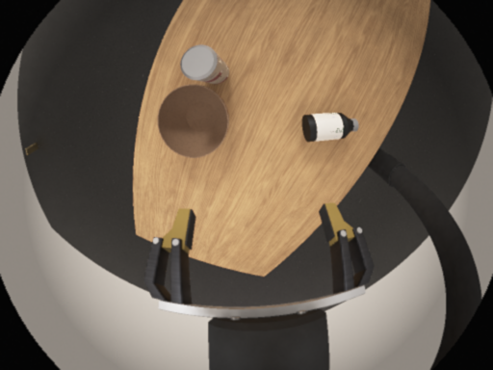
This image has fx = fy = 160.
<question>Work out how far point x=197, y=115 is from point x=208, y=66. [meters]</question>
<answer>0.165 meters.</answer>
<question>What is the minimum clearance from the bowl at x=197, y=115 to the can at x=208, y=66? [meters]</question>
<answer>0.007 meters.</answer>
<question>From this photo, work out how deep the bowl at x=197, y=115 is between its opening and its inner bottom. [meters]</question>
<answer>0.068 meters.</answer>
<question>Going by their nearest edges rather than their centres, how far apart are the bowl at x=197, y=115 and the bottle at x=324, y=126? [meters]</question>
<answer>0.151 meters.</answer>
